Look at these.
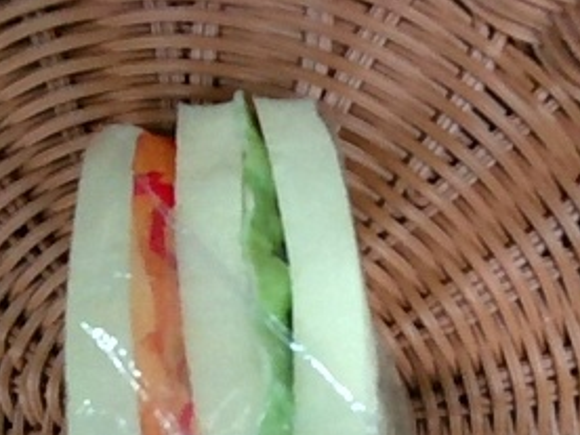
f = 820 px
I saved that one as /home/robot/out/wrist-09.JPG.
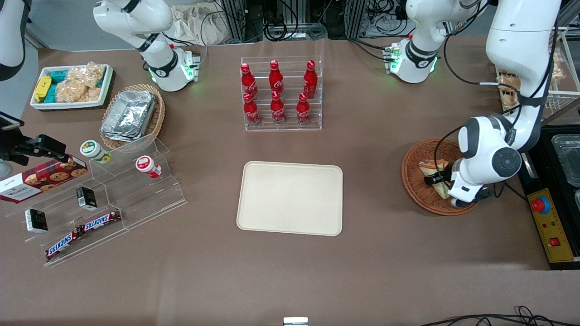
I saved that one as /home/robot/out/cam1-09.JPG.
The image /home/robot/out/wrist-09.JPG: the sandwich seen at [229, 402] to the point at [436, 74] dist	7.6 centimeters.
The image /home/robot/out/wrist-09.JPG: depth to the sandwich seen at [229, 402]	12.3 centimeters.
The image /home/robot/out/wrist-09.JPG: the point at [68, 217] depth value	18.1 centimeters.
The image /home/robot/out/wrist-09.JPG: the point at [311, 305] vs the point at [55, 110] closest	The point at [311, 305].
